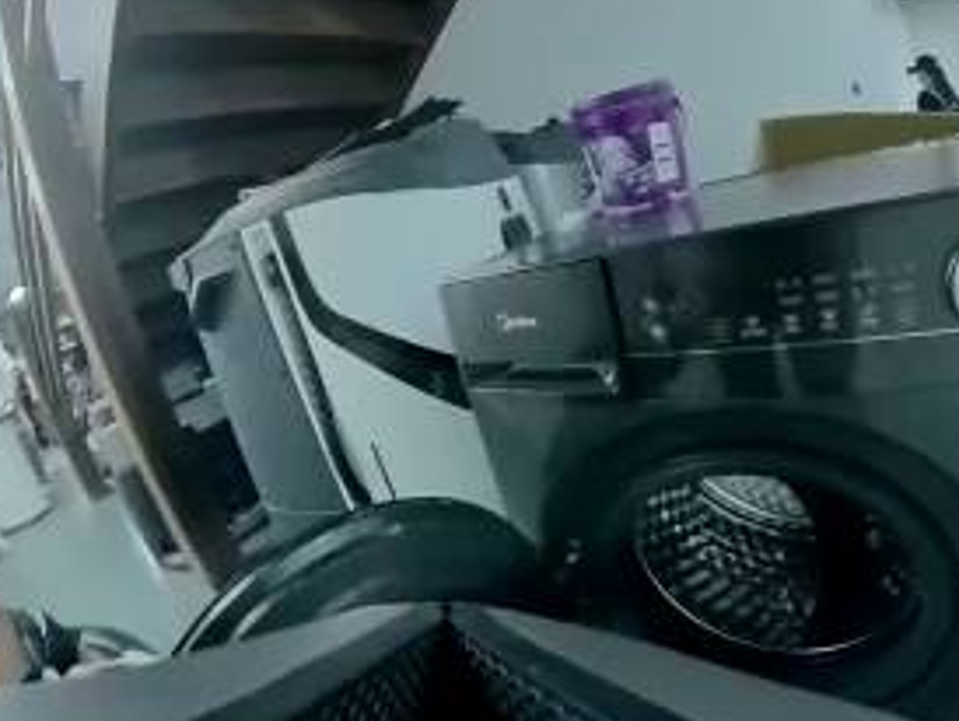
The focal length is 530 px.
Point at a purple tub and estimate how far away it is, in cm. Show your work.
Position in the image: (624, 148)
Edge pixels: (586, 166), (684, 138)
Apparent size = √((684 − 586)² + (166 − 138)²) = 102 px
True size ≈ 14.7 cm
Depth = focal length × true size / apparent size = 530 × 14.7 / 102 = 76.4 cm
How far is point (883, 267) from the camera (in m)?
0.297
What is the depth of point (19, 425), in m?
2.992
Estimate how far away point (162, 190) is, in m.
1.534
